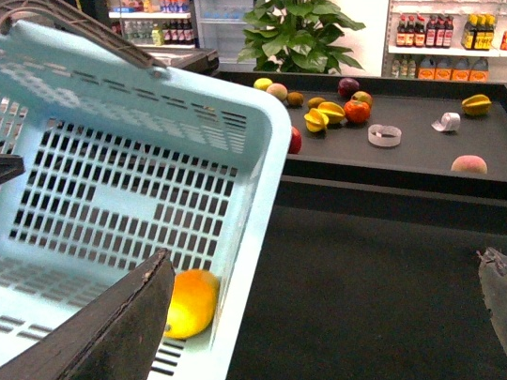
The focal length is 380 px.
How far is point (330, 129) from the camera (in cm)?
127.0
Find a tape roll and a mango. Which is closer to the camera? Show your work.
Tape roll: at (383, 136), depth ≈ 117.3 cm
Mango: at (189, 302), depth ≈ 40.5 cm
Depths: 40.5 < 117.3
Answer: mango
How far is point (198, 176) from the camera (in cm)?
50.8
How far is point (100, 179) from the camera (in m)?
0.50
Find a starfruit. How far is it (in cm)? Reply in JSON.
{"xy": [475, 106], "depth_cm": 131.9}
